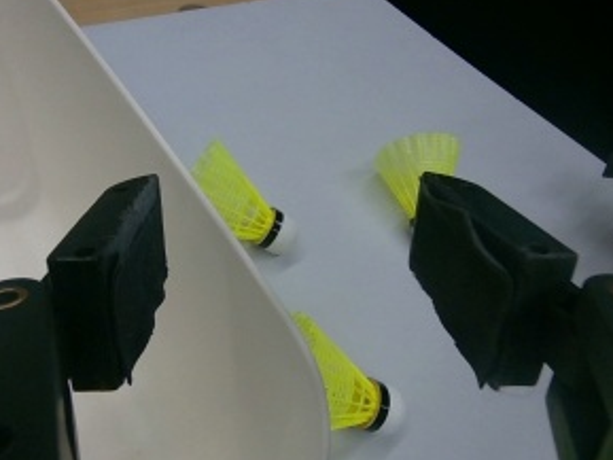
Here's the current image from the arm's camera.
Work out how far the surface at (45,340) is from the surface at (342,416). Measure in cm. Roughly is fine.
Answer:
about 19 cm
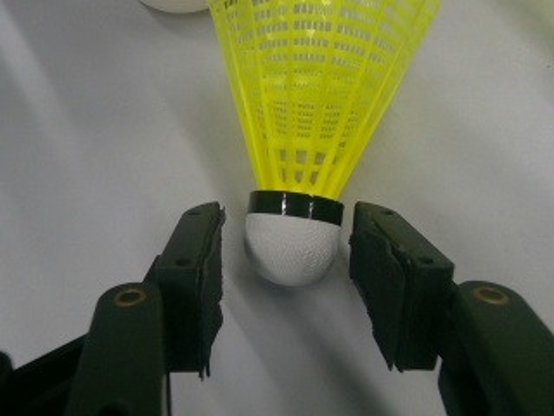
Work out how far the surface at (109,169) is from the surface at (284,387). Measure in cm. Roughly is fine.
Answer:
about 9 cm
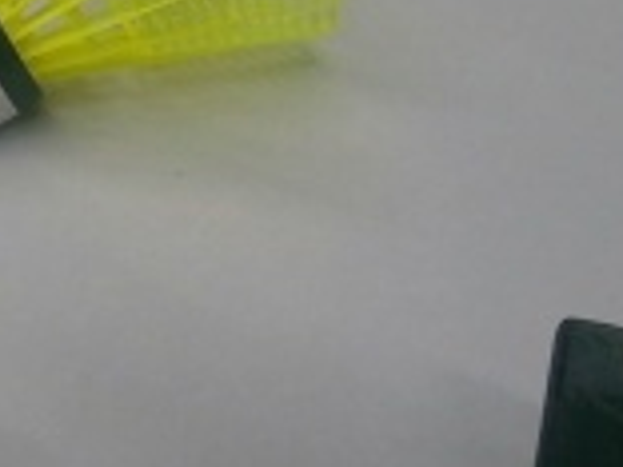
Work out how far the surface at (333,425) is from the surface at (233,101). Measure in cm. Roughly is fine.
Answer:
about 8 cm
